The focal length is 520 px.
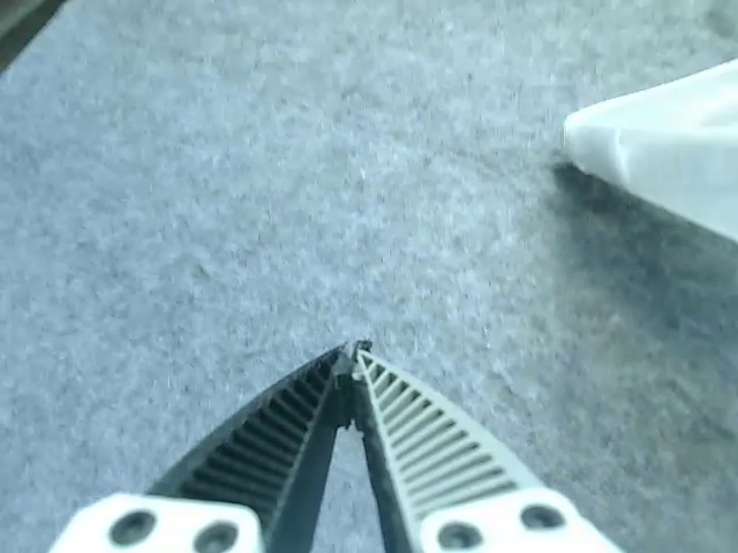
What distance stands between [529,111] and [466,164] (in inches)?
1.70

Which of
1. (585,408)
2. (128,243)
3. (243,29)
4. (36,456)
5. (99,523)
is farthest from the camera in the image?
(243,29)

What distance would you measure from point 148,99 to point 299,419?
280mm

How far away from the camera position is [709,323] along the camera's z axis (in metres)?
0.202

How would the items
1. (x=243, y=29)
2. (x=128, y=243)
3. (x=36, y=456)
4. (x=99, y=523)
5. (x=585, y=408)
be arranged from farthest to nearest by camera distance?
(x=243, y=29) > (x=128, y=243) > (x=36, y=456) > (x=585, y=408) > (x=99, y=523)

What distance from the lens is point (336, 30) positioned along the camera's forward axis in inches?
12.36

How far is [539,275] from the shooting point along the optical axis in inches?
8.84

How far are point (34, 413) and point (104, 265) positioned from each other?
0.253ft

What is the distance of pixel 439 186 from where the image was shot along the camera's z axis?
254mm

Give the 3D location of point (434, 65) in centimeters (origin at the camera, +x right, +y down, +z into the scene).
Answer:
(3.6, -11.6, 28.8)

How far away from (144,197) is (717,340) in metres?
0.278

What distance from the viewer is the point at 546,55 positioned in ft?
0.906

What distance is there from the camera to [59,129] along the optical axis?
32.3 centimetres

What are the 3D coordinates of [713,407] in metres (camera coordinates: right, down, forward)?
(0.124, 0.048, 0.188)

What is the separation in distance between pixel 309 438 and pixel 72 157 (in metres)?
0.285

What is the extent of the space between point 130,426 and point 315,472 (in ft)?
0.517

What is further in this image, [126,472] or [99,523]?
[126,472]

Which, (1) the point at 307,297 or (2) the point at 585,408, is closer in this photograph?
(2) the point at 585,408

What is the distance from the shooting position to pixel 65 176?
1.002 ft

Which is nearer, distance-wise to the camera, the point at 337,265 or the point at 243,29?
the point at 337,265

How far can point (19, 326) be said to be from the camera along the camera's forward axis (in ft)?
0.870

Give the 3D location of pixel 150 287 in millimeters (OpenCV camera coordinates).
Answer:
(-108, 6, 261)

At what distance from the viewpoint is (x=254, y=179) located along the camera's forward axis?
278 millimetres
